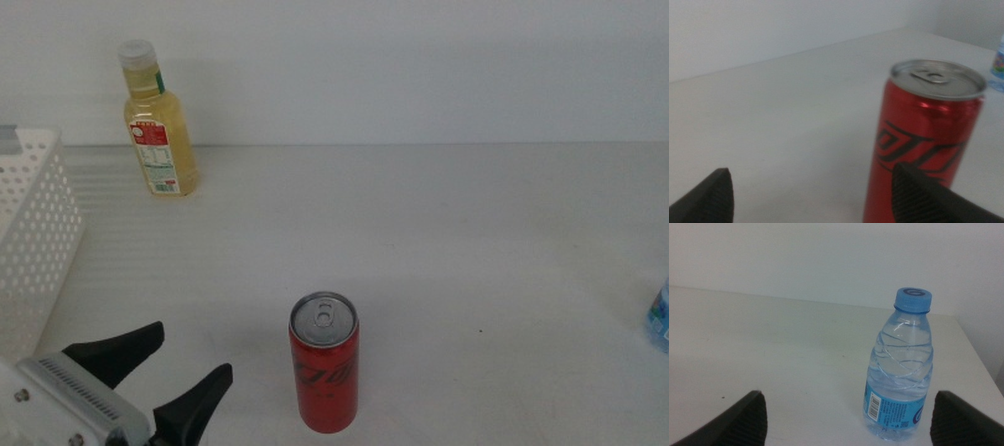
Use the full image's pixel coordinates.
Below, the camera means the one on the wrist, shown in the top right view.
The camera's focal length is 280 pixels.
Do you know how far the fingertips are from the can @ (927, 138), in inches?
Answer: 3.2
